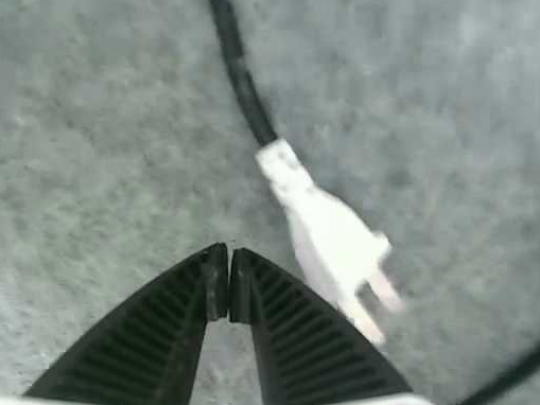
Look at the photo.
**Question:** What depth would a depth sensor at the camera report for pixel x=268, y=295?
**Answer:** 11.0 cm.

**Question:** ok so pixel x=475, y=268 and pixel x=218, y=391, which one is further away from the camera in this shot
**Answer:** Pixel x=218, y=391.

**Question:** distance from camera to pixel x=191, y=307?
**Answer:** 10.5 cm.

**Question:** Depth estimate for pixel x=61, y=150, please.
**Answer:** 12.8 cm.

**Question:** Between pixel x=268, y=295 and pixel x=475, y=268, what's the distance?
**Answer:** 7.2 cm.

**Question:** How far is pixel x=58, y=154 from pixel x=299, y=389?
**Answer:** 8.7 cm.

